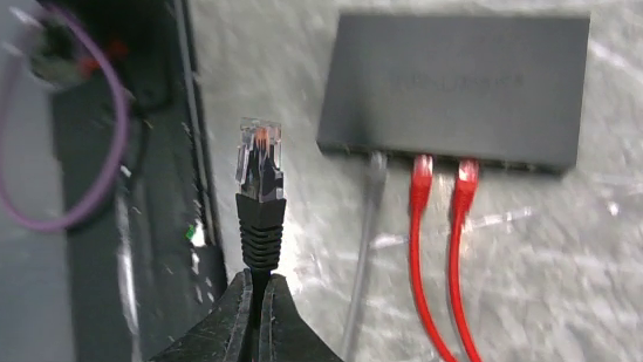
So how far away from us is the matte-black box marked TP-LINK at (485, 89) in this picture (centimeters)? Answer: From where the picture was taken, the matte-black box marked TP-LINK at (485, 89) is about 29.0 cm away.
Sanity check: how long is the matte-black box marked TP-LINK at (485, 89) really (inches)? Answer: Measured end to end, the matte-black box marked TP-LINK at (485, 89) is approximately 6.2 in.
